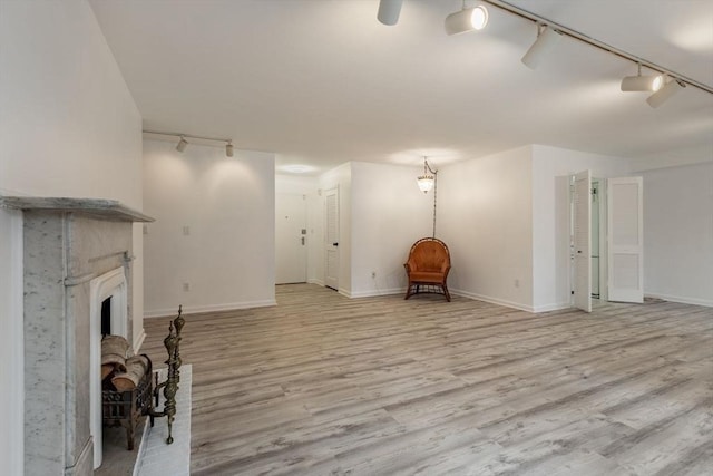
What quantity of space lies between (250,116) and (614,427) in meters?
4.04

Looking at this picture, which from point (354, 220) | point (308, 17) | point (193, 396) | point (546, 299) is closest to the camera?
point (308, 17)

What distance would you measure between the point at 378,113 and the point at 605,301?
17.0 feet

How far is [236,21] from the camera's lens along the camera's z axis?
2.03 meters

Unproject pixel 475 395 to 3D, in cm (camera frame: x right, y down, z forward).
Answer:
(85, 113, 237)

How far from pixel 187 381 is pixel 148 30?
2.47m

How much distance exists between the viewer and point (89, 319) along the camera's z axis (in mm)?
1336

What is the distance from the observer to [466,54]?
7.81 ft

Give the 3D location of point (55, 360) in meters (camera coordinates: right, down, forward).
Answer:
(-1.00, 0.41, 1.10)

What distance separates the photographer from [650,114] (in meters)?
3.64

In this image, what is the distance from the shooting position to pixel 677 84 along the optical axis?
8.66ft

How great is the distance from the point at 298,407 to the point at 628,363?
291cm

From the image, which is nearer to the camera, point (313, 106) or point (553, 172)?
point (313, 106)

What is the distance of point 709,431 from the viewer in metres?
1.94

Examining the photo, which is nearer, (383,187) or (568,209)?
(568,209)

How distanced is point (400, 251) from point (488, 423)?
14.7 ft

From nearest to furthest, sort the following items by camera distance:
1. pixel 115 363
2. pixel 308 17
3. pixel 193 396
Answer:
pixel 115 363 < pixel 308 17 < pixel 193 396

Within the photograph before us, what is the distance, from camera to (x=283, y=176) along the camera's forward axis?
24.5ft

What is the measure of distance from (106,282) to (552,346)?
12.5 ft

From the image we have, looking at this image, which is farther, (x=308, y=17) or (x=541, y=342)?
(x=541, y=342)

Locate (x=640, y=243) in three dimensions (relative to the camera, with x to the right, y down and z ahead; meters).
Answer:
(4.71, 0.09, 5.48)

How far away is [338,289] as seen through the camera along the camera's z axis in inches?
259

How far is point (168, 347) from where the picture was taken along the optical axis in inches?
71.3
